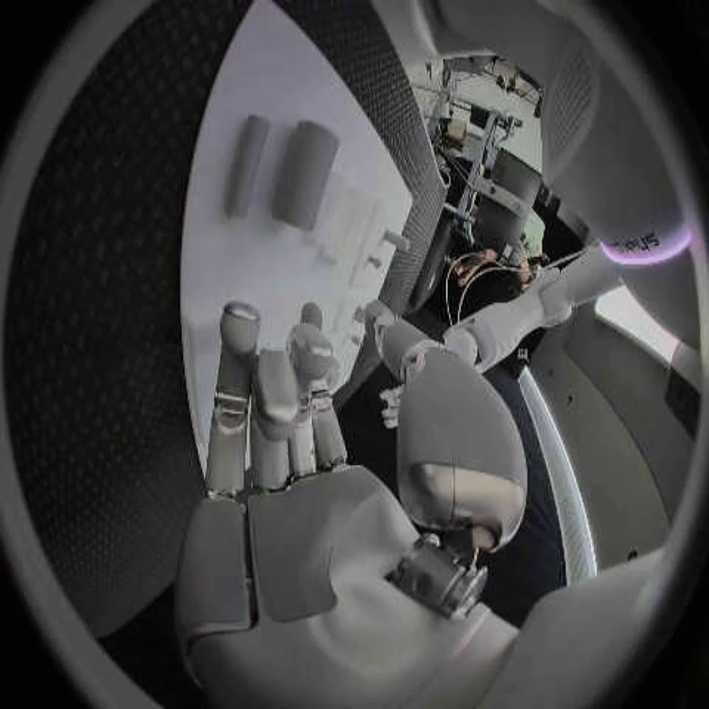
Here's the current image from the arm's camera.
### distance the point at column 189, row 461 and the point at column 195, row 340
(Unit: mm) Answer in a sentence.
The actual distance between the point at column 189, row 461 and the point at column 195, row 340 is close to 118 mm.

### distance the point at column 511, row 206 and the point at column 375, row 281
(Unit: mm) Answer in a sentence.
The actual distance between the point at column 511, row 206 and the point at column 375, row 281 is close to 1116 mm.

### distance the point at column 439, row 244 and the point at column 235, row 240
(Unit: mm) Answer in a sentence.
The actual distance between the point at column 439, row 244 and the point at column 235, row 240 is close to 1359 mm.

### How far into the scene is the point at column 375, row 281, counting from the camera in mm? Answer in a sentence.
The distance between the camera and the point at column 375, row 281 comes out to 374 mm.

